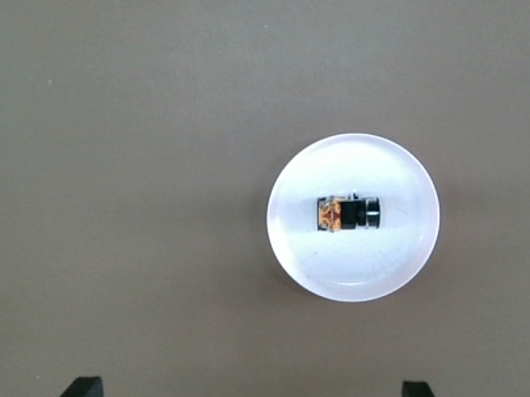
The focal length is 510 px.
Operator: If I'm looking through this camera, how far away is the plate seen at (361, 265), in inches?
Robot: approx. 22.4 in
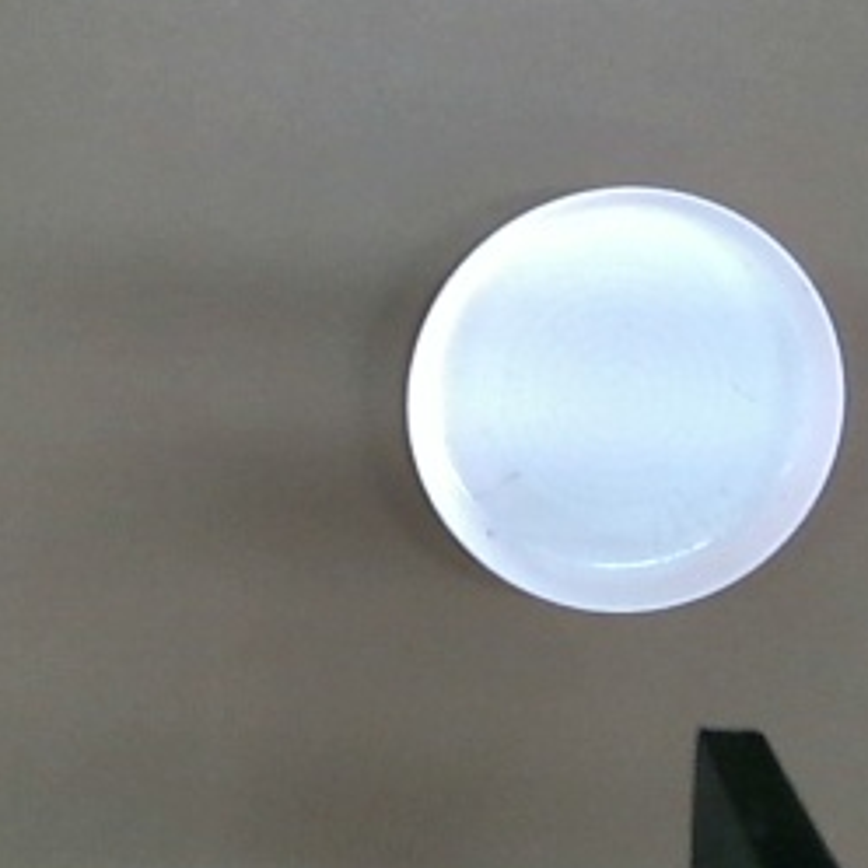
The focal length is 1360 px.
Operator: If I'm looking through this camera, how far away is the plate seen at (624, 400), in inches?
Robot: approx. 23.2 in
